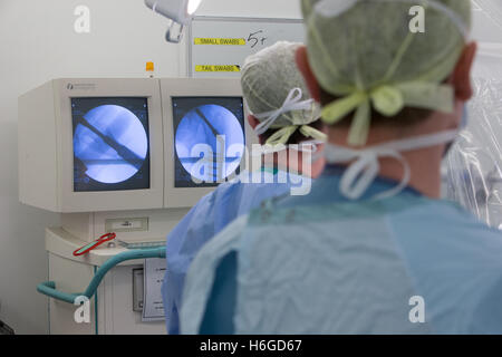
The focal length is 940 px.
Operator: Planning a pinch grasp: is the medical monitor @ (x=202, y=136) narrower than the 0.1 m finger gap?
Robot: No.
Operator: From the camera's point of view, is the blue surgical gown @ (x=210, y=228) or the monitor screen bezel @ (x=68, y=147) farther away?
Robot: The monitor screen bezel.
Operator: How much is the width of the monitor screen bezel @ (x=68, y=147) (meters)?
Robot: 0.314 m.
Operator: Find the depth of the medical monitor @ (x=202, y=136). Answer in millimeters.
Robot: 2964 mm.
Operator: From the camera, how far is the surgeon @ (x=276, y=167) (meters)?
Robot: 2.150 m.
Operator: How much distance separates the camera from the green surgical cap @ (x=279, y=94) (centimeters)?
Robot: 221.3 cm.
